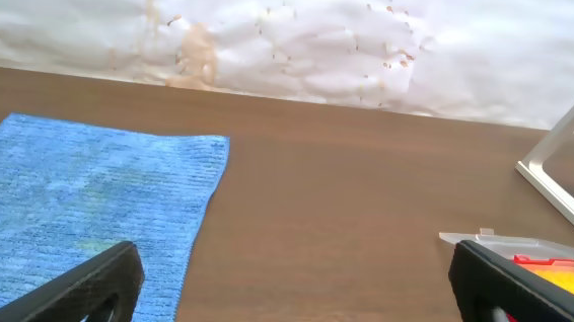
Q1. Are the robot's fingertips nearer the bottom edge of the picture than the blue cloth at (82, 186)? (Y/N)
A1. Y.

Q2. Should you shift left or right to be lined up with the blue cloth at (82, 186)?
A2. Left.

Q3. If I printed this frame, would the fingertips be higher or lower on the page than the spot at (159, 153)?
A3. Lower.

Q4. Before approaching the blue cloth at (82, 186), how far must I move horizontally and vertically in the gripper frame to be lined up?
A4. 9.1in left; 4.8in down.

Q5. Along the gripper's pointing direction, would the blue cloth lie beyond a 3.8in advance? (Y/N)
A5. Y.

